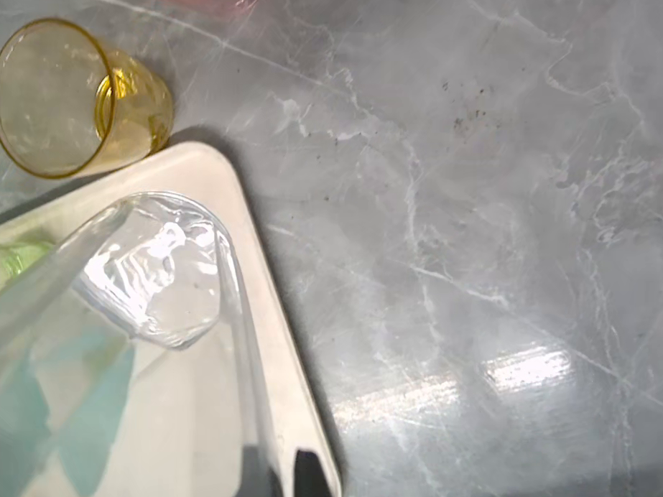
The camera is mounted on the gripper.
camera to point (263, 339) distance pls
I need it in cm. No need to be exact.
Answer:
That's 34 cm.
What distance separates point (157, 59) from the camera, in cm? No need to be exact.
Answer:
Somewhere near 33 cm.
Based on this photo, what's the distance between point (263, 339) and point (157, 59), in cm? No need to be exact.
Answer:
approx 20 cm
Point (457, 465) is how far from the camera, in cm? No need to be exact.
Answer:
Its depth is about 34 cm.
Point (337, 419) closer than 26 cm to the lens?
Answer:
no
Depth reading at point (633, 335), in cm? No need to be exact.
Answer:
Estimated at 31 cm.
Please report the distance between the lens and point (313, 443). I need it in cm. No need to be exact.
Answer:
About 35 cm from the camera.
